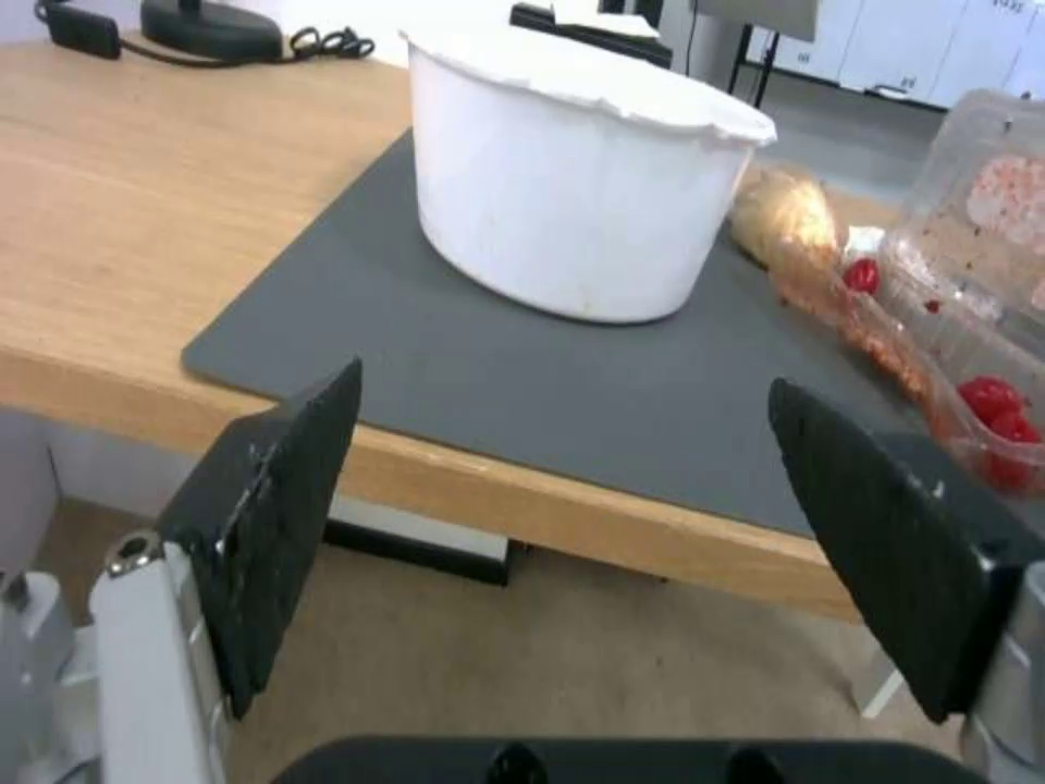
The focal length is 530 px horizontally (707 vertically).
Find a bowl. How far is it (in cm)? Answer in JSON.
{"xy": [567, 184], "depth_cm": 26.3}
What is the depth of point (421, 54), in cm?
27.5
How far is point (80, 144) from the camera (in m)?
0.353
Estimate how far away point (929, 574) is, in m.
0.082
